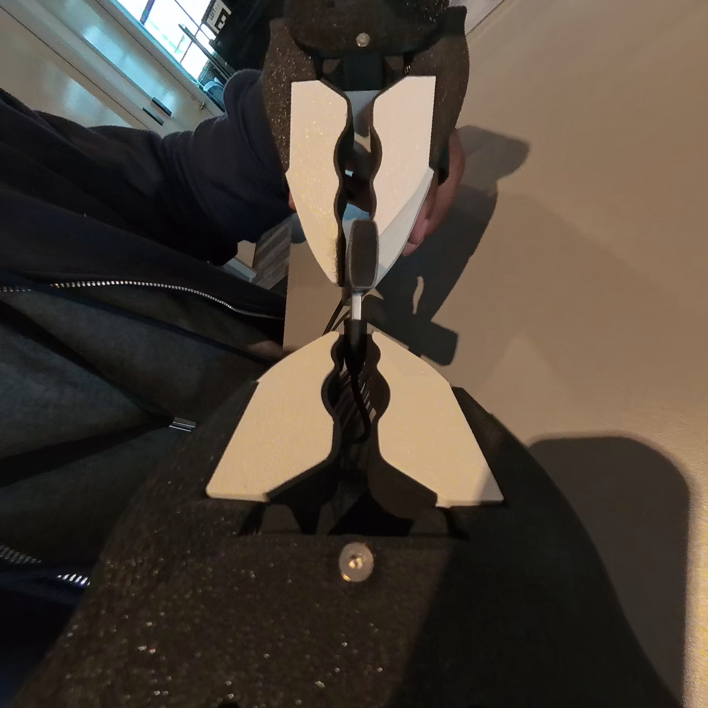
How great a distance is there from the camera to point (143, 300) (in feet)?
0.76

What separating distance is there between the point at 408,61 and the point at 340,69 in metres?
0.03

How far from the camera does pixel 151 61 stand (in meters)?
2.89

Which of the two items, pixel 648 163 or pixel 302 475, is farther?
pixel 648 163

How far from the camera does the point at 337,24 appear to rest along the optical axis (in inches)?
5.24

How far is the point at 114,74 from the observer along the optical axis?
2.34 m

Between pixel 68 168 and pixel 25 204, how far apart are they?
0.08 meters

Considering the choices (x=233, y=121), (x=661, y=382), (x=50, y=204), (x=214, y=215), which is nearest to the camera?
(x=661, y=382)

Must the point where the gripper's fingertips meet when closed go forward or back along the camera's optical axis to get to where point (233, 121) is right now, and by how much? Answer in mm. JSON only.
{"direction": "forward", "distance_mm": 115}

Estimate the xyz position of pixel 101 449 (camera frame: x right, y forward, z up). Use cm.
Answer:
(-15.4, 18.1, -5.8)

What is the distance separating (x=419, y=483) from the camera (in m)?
0.07

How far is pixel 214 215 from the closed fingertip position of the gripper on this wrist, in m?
0.27

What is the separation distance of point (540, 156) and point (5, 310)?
0.34 metres

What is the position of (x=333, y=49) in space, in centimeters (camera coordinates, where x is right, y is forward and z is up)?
(-0.9, 13.3, 13.7)

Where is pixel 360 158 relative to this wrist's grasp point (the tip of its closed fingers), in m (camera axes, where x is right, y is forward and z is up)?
(0.003, 0.030, 0.107)

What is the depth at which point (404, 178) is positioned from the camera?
0.431 ft

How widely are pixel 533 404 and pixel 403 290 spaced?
0.12 metres

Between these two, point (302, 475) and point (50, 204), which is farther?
point (50, 204)

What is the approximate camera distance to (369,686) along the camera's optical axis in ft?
0.13

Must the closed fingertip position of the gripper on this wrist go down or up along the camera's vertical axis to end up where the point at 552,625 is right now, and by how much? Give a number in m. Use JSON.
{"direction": "down", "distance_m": 0.048}

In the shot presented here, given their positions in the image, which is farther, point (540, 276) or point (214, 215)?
point (214, 215)

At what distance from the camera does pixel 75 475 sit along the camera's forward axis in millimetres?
173

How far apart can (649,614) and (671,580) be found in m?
0.01

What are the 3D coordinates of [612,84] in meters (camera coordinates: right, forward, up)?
(0.151, 0.173, 0.157)

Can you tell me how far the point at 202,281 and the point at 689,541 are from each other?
33.5 centimetres

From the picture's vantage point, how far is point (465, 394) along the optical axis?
0.09 meters

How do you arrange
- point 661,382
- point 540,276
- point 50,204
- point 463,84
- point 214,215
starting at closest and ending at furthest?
point 661,382 → point 463,84 → point 540,276 → point 50,204 → point 214,215
